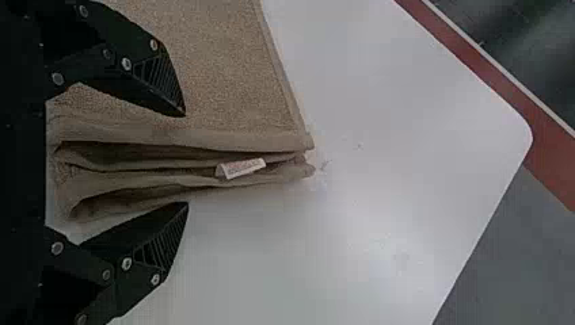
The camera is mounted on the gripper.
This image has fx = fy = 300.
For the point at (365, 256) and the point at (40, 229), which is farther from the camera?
The point at (365, 256).
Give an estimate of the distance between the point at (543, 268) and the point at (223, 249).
1827 mm.
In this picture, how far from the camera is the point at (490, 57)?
2414 mm.
